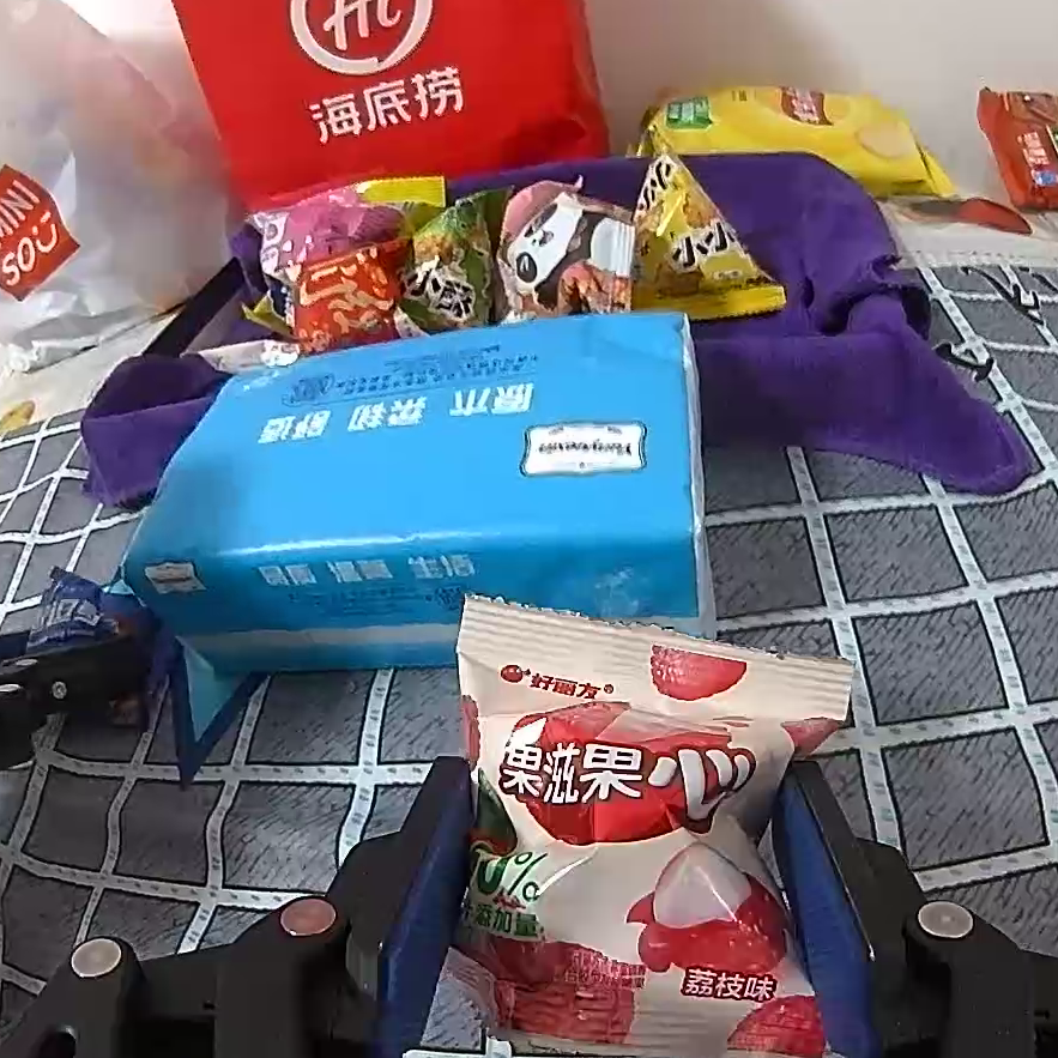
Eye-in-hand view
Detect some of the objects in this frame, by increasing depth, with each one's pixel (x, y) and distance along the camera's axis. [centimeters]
blue tissue pack: [340, 509]; 16.2 cm
purple towel: [848, 364]; 21.1 cm
cow print snack bag: [563, 251]; 22.9 cm
orange snack bag: [348, 298]; 23.6 cm
green snack packet: [449, 273]; 26.2 cm
yellow chip bag: [689, 259]; 27.5 cm
purple towel: [147, 406]; 28.7 cm
yellow chip bag: [862, 135]; 35.8 cm

